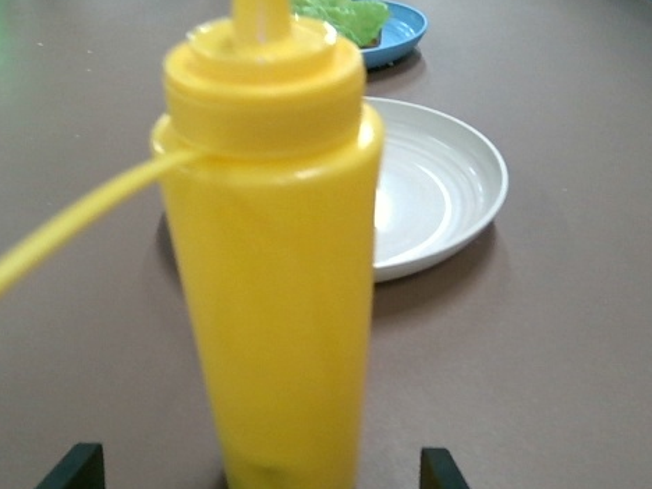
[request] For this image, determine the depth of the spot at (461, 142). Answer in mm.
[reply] 351
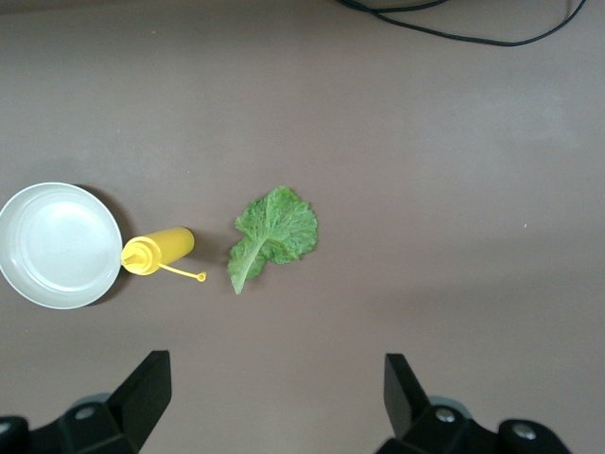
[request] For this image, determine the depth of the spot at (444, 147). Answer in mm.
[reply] 560
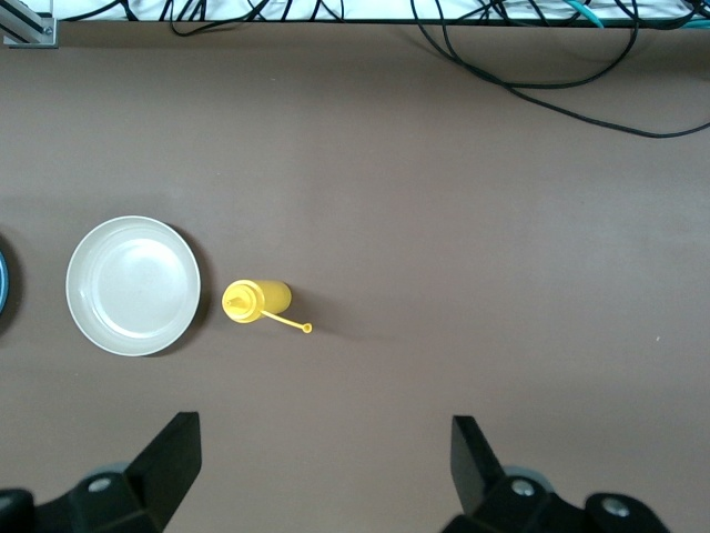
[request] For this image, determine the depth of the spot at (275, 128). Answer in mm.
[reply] 617
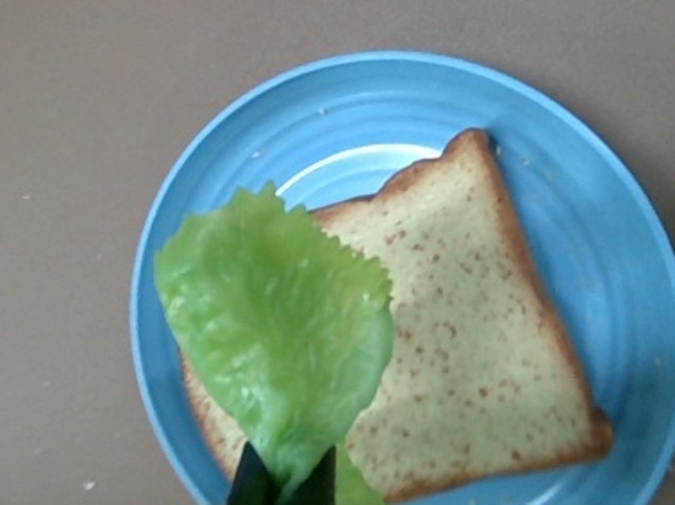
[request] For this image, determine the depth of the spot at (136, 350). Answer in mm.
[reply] 281
